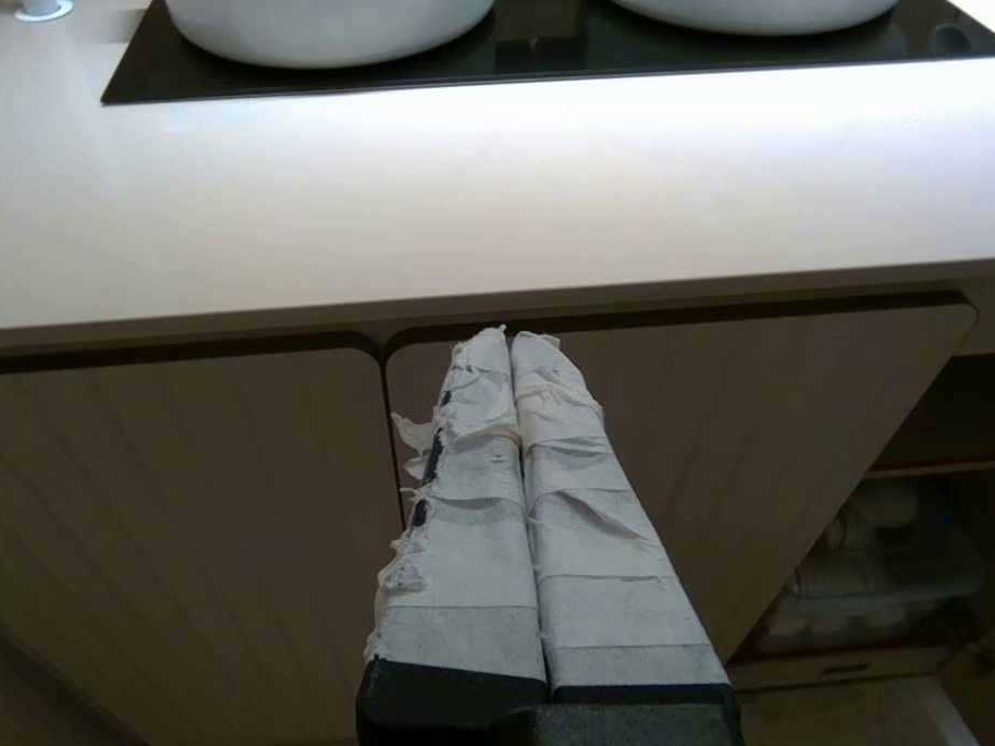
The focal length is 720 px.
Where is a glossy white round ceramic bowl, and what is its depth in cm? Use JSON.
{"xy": [286, 34], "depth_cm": 61.3}
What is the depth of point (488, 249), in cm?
47.2
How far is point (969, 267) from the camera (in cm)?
46.0
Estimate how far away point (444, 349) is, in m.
0.477
